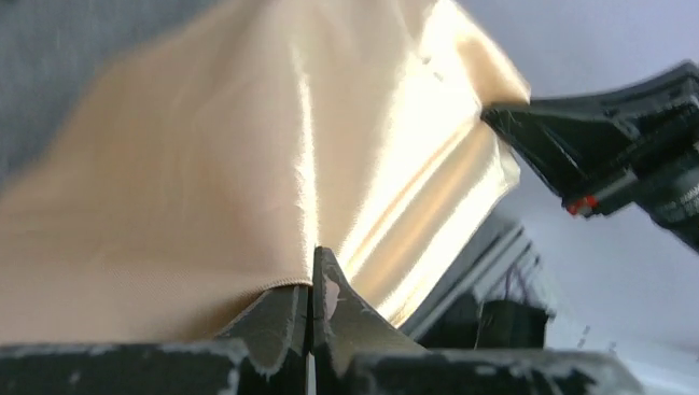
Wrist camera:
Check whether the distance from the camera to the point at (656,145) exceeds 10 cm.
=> Yes
